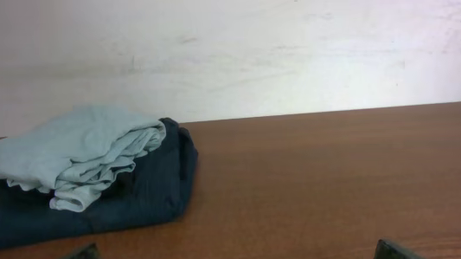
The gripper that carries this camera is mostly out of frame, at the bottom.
Query: Going 20 inches along the direction the fingers point: short of the grey garment at 68,157 still?
Result: nope
Query: if the hand moves 2.9 inches straight ahead, does it still fall short of the dark cloth at 9,219
Result: yep
Query: The grey garment at 68,157 is to the right of the end effector, true?
Result: nope
Query: Need the left-right offset of the dark cloth at 9,219 wrt the fingertips.
Result: left 10.2 inches
